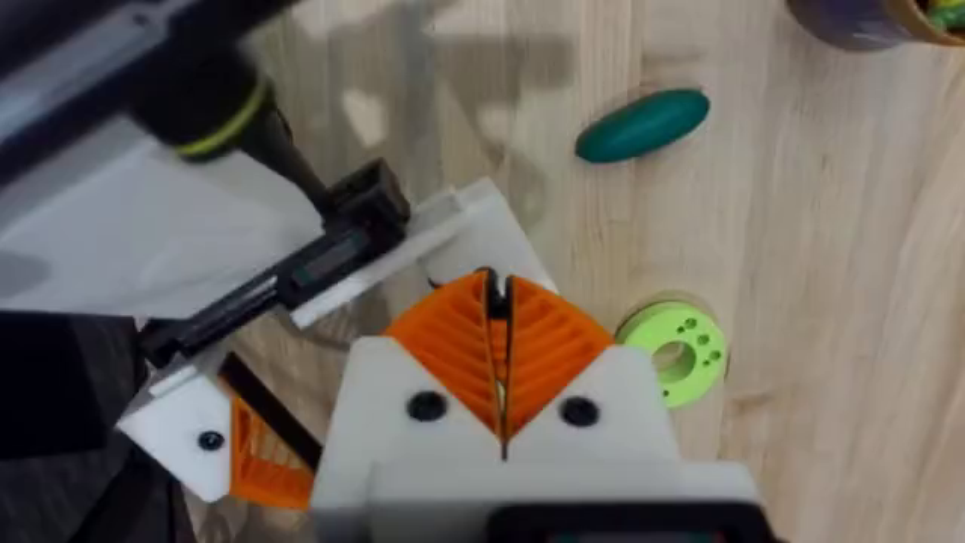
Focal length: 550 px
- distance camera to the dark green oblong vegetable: 35.5 centimetres.
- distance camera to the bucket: 33.3 centimetres.
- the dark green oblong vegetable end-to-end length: 8.9 centimetres.
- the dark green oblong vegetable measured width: 3.3 centimetres.
